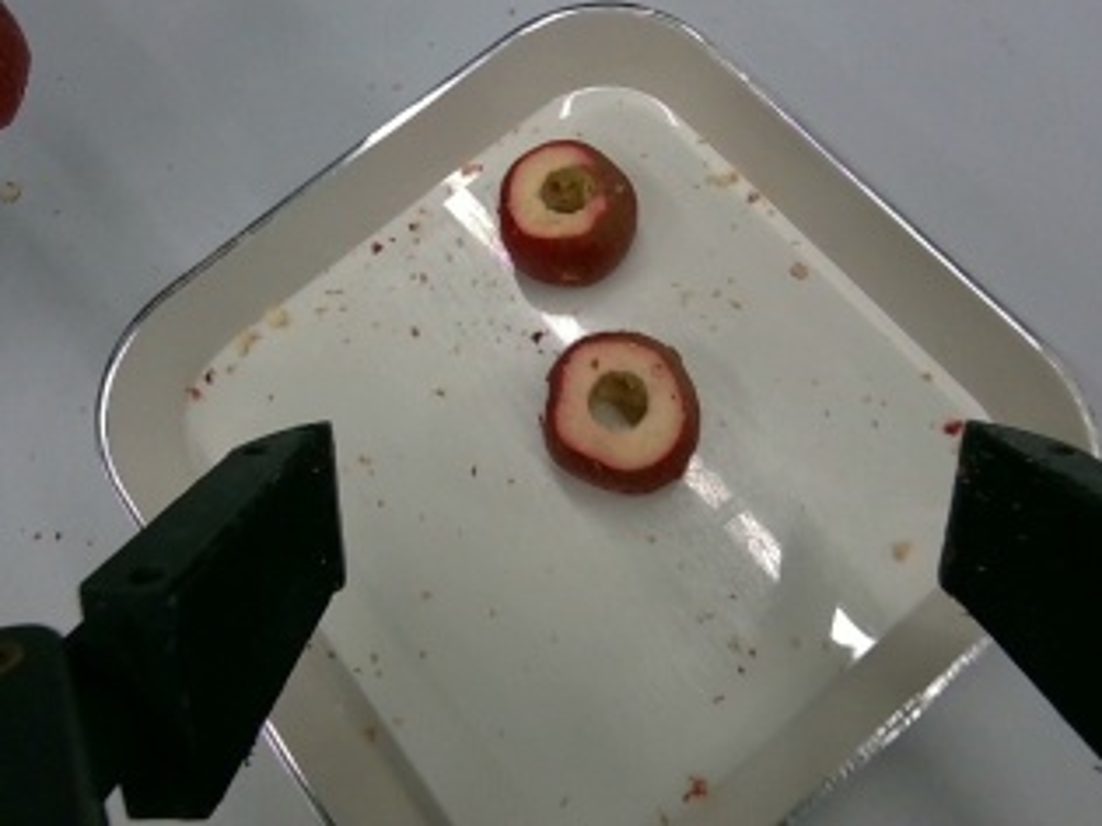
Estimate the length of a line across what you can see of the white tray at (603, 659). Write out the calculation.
Physical size ≈ 15.0 cm
Edge pixels: (360, 149), (833, 779)
Size in pixels = √((833 − 360)² + (779 − 149)²) = 788 px
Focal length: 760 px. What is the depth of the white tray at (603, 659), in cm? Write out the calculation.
Distance from the camera = focal length × physical size ÷ size in pixels = 760 × 15.0 ÷ 788 = 14.5 cm
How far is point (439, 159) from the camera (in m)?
0.173
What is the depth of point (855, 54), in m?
0.178
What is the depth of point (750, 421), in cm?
15.4
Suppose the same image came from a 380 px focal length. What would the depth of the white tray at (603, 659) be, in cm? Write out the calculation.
Distance from the camera = focal length × physical size ÷ size in pixels = 380 × 15.0 ÷ 788 = 7.2 cm
